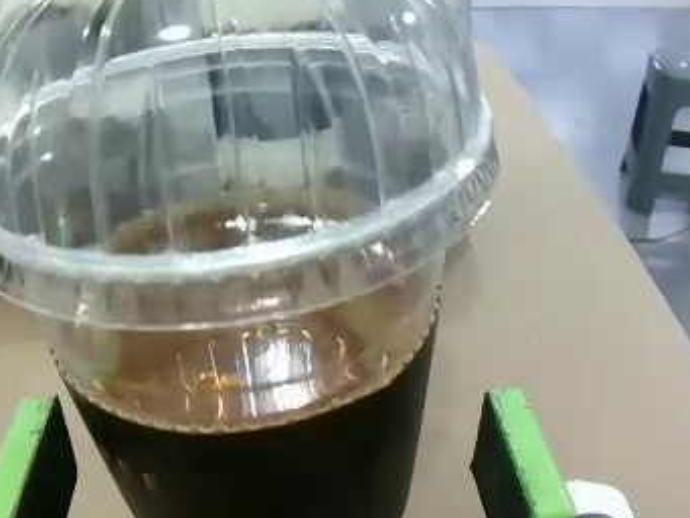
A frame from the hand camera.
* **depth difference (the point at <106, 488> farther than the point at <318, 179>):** 5.6 inches.
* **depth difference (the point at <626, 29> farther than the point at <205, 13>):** 134.2 inches.
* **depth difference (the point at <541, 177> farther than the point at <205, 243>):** 12.3 inches.
